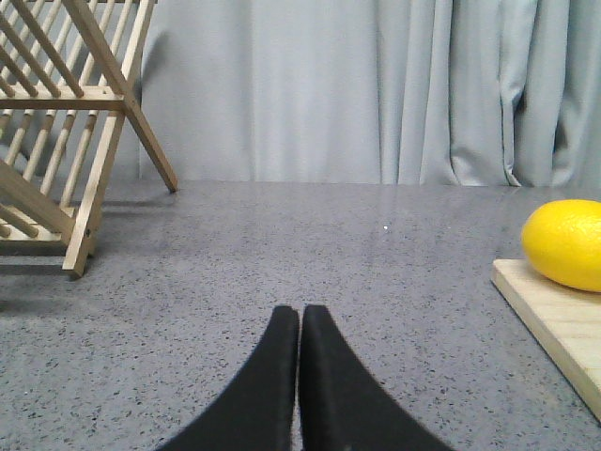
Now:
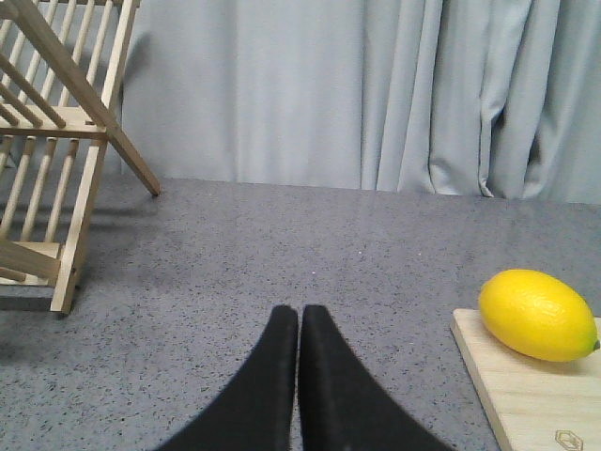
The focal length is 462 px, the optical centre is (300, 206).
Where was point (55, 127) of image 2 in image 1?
[74, 97]
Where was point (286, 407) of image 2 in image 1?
on the gripper
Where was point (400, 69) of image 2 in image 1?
[415, 55]
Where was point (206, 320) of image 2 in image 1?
[226, 279]
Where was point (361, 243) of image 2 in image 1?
[386, 221]
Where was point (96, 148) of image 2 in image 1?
[113, 118]
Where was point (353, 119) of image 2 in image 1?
[370, 111]
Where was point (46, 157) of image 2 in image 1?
[64, 131]
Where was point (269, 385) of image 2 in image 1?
on the gripper
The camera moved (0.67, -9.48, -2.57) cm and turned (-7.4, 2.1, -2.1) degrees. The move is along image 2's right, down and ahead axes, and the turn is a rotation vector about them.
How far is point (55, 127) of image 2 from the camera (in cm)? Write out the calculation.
Same point in image 1: (74, 97)
Lens distortion: small
Corrected for the turn = (74, 97) rotated by (7.4, -2.1, 2.1) degrees = (48, 20)
Parallax in y = 20 − 127 = -107 px
Pixels from centre = 20 − 206 = -186 px
Depth = (focal length × move down − pixels from centre × move ahead) ÷ parallax = (462 × (-9.48) − (-186) × (-2.57)) ÷ (-107) = (-4379.76 − 478.02) ÷ (-107) = -4857.78 ÷ (-107) = 45.4 cm
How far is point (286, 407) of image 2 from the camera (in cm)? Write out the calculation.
Same point in image 1: it moves with the camera, so can't triangulate
Depth by eye ≈ 7.2 cm
